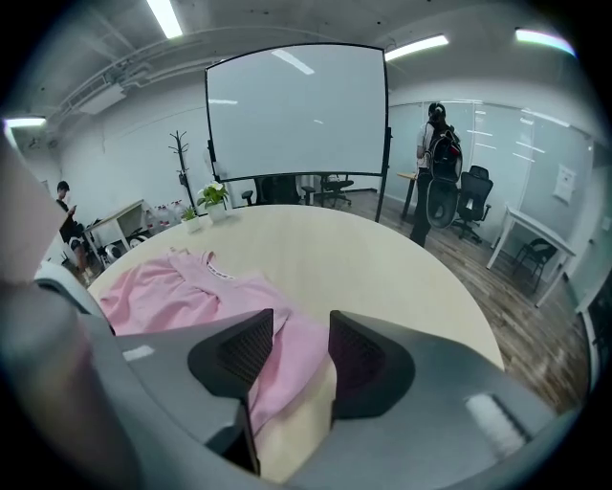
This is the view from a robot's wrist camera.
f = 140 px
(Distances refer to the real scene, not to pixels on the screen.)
The direct distance between pixel 410,204 and pixel 335,195 works out to 1.65 m.
Pixel 410,204 appears at a camera distance of 2.61 m.
The distance from the camera to pixel 318,294 is 0.22 m.
Of pixel 387,214 and pixel 335,195, the one in front from the camera's view is pixel 387,214.
From the camera's viewpoint, the farther of pixel 251,233 and pixel 385,217 is pixel 385,217.
The distance of pixel 387,214 from pixel 251,233 is about 2.66 m.
In camera coordinates, pixel 260,203 has a depth of 1.49 m.
